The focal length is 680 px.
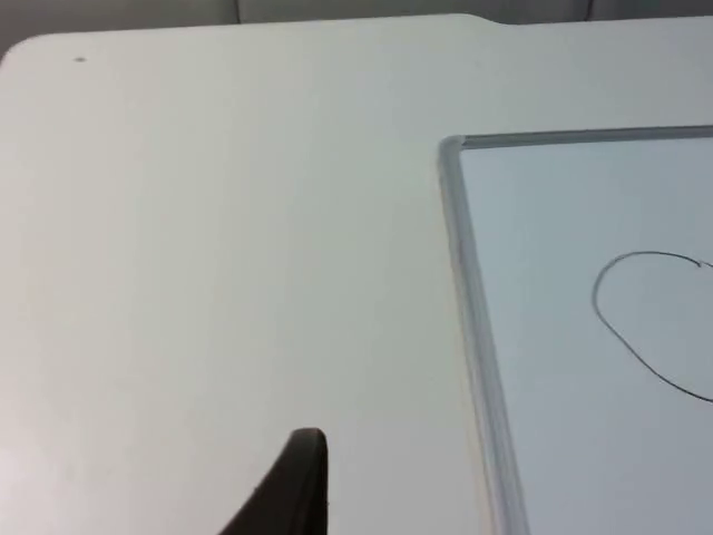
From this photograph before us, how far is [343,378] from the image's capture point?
1.445 feet

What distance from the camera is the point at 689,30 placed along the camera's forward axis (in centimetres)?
70.8

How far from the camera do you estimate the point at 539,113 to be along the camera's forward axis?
0.619 metres

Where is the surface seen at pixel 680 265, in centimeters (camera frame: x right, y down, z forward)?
(22.8, -1.0, 49.2)

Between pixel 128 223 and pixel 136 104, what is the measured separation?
0.527ft

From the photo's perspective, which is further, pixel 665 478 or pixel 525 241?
pixel 525 241

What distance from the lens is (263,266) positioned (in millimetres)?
504

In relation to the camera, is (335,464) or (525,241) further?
(525,241)

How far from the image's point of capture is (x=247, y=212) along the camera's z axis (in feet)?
1.779

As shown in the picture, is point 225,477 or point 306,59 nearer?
point 225,477

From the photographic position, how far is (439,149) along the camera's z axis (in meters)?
0.581

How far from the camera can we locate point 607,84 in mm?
648

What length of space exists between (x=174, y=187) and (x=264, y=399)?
220mm

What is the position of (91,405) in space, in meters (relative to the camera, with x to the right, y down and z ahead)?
(-0.168, 0.079, 0.431)

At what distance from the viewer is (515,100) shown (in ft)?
2.076

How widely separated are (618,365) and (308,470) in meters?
0.386

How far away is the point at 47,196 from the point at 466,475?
396 mm

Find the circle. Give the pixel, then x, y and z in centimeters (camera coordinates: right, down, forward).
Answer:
[623,323], at (17.6, 3.0, 46.0)
